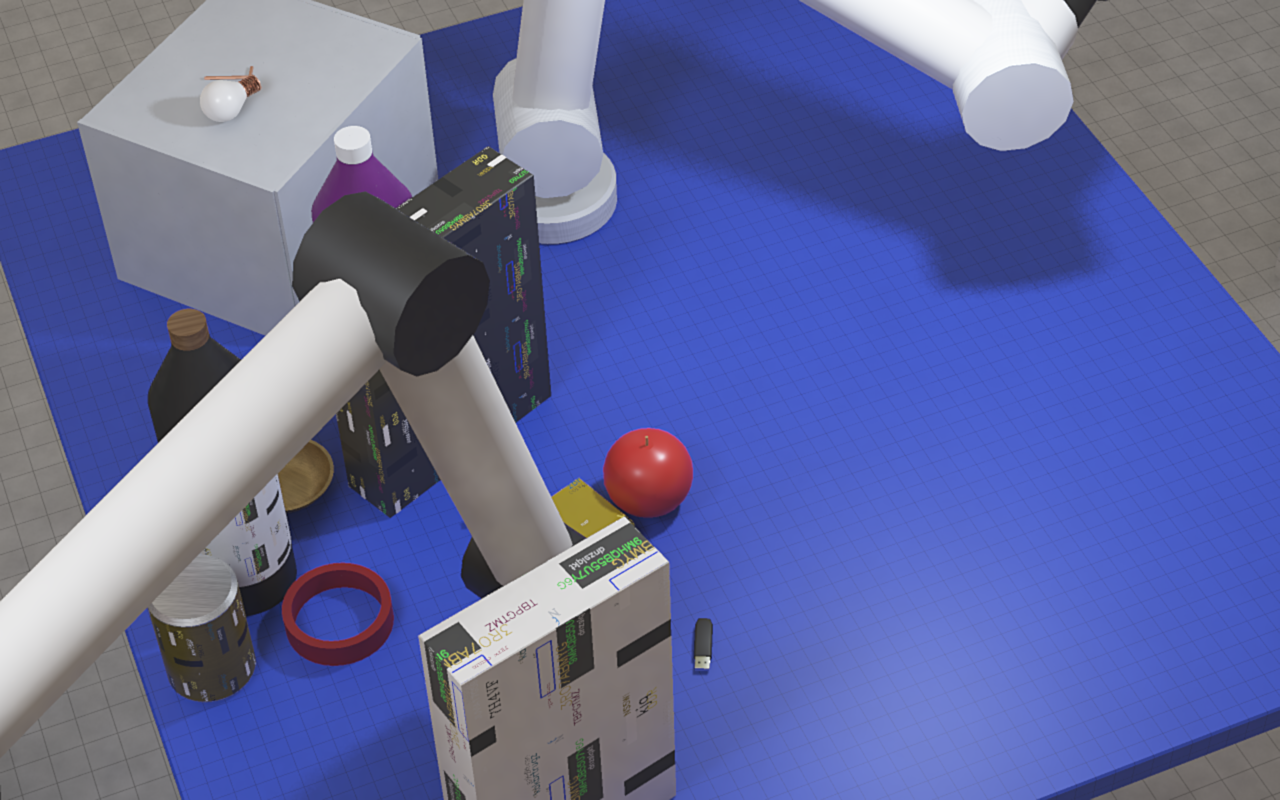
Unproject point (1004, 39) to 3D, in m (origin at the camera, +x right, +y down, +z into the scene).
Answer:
(0.314, -0.310, 2.056)

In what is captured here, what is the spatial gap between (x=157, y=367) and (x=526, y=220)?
433 millimetres

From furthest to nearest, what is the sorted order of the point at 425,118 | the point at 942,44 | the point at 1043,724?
the point at 425,118
the point at 942,44
the point at 1043,724

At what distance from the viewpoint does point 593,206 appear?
2.332 meters

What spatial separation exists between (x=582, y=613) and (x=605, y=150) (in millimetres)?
879

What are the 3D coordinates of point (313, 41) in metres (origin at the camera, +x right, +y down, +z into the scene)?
(-0.309, -0.339, 2.257)

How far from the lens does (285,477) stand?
214.0 cm

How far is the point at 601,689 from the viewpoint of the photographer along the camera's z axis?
5.690 ft

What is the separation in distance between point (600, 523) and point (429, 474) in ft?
0.553

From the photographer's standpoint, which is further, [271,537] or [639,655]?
[271,537]

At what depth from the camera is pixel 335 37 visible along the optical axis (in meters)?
2.260

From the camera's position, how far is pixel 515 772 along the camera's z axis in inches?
68.10

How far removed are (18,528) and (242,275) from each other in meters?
1.147

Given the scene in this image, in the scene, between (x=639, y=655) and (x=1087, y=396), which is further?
(x=1087, y=396)

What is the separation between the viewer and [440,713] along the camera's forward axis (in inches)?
66.69

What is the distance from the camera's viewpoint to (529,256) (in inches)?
81.22

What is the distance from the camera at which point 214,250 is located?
2.216 meters
